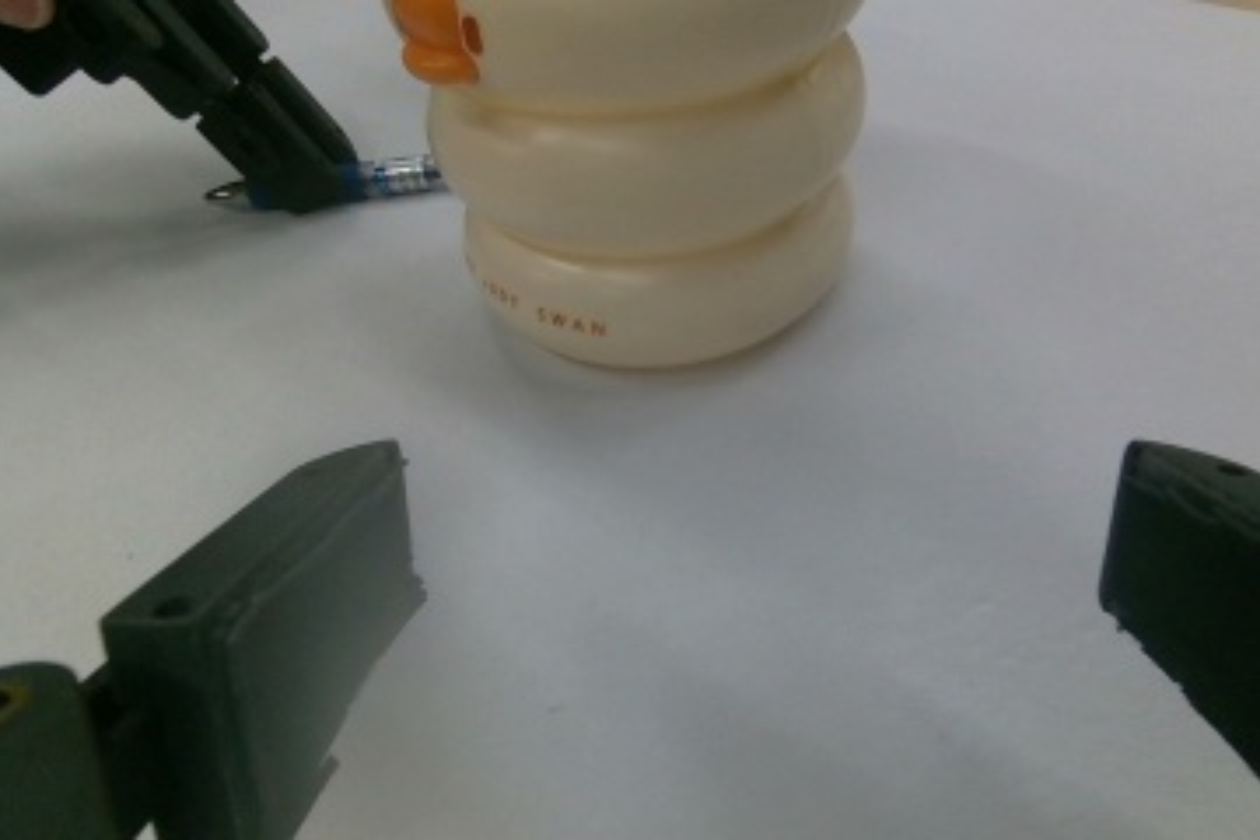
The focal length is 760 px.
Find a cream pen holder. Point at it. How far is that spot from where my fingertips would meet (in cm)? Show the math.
Where the fingertips would meet: pixel (744, 477), depth ≈ 11.2 cm
Cream pen holder: pixel (656, 183), depth ≈ 14.6 cm
Ahead = object depth - fingertip depth = 14.6 - 11.2 = 3.4 cm
Right of the fingertips ≈ -1.4 cm
Down from the fingertips ≈ -5.4 cm
Straight-line distance = sqrt(ahead^2 + right^2 + down^2) = sqrt(3.4^2 + (-1.4)^2 + (-5.4)^2) = 6.5 cm
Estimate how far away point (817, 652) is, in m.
0.14
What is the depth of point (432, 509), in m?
0.16
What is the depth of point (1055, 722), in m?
0.12
